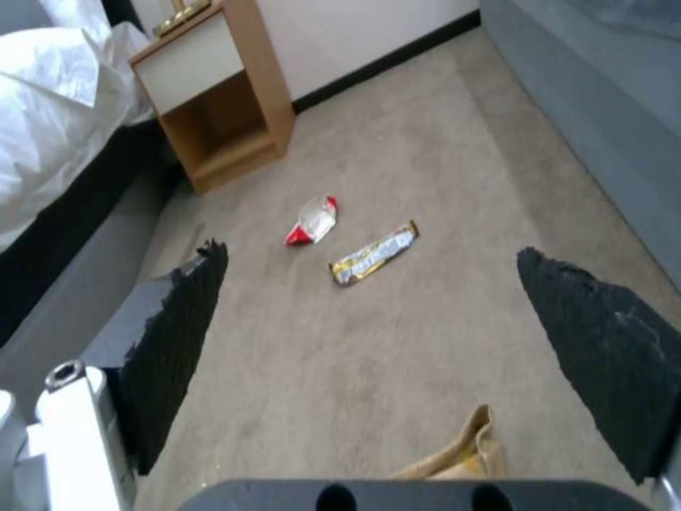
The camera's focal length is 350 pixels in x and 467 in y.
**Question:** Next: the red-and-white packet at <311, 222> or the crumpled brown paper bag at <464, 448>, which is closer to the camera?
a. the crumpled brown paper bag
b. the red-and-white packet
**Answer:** a

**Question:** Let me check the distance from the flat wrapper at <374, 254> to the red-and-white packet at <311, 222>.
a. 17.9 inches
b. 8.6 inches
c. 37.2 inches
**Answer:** b

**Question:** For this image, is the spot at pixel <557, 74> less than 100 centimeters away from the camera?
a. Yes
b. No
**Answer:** a

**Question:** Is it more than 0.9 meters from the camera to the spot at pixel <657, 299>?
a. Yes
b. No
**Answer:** b

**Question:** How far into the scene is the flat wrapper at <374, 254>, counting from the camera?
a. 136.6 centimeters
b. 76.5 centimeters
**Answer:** b

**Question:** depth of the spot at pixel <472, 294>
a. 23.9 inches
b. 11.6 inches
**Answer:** a

